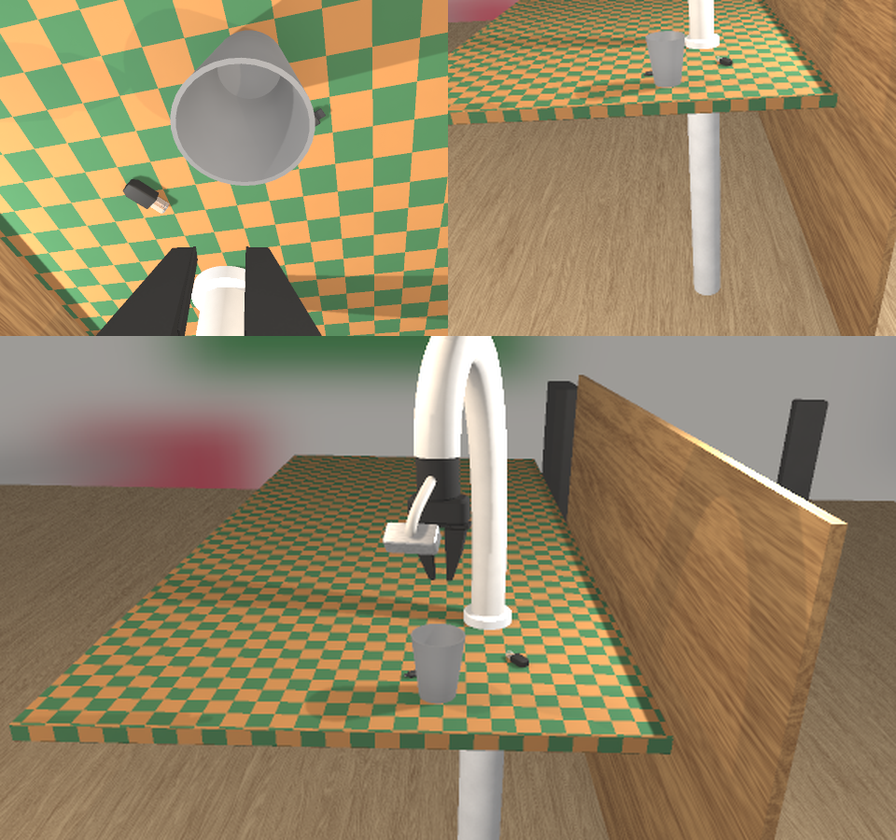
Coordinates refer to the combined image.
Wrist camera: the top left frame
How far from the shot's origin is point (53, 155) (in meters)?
0.34

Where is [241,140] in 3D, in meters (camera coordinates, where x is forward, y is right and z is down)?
(0.243, 0.012, -0.019)

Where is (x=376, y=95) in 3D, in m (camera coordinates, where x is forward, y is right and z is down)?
(0.273, 0.125, -0.060)

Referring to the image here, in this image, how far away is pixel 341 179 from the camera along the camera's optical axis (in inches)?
12.85

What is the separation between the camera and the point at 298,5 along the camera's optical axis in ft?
0.79

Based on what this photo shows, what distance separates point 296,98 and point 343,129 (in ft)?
0.33

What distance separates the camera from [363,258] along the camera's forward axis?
389mm

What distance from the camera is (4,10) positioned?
268mm

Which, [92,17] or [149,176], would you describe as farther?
[149,176]

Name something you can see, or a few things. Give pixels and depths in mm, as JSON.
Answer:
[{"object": "plug", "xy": [145, 196], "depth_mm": 347}, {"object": "cup", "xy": [244, 113], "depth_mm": 268}]

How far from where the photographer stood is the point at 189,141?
0.21 meters

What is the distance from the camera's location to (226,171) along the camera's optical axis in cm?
21.9

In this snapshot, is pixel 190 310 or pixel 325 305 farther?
pixel 190 310

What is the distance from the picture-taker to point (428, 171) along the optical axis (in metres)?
0.31

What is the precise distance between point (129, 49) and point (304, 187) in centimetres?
19.8

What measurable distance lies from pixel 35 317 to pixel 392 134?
0.66 m

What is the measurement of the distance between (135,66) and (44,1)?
74mm
